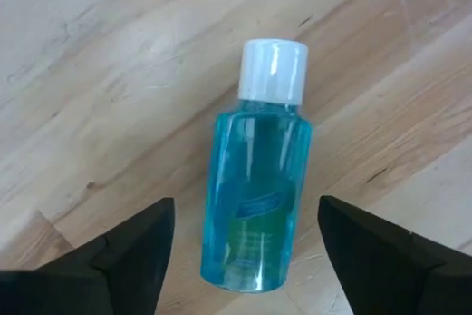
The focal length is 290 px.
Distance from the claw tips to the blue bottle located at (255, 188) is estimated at 1.3 centimeters.
